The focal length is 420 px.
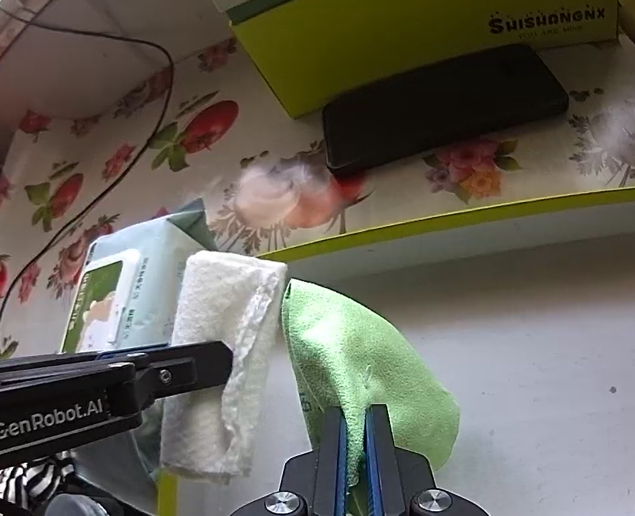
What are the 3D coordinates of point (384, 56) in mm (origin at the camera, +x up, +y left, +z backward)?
(146, -45, -275)

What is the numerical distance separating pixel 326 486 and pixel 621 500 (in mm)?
136

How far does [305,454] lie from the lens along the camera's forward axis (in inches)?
3.76

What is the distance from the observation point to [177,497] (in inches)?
7.25

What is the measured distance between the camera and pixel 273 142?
0.321m

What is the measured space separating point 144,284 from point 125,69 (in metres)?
0.410

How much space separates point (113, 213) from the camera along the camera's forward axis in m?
0.388

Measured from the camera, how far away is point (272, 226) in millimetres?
277

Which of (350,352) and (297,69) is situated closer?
(350,352)

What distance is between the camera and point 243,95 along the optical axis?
0.383 meters

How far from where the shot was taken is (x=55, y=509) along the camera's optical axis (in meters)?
0.176

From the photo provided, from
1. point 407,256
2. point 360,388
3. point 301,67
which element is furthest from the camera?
point 301,67

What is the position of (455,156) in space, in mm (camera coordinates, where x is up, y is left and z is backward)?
(63, -82, -240)

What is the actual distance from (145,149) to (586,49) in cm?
42.4

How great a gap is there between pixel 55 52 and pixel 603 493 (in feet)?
2.231

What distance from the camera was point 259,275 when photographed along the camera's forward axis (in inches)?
7.30

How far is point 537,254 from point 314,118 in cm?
20.0

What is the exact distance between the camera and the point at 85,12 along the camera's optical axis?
39.2 centimetres

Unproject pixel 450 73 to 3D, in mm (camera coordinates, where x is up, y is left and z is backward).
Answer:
(132, -90, -265)

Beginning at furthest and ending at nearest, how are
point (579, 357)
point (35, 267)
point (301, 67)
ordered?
point (35, 267)
point (301, 67)
point (579, 357)

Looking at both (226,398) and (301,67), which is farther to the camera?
(301,67)

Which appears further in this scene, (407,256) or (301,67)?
(301,67)

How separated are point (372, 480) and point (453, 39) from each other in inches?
11.15
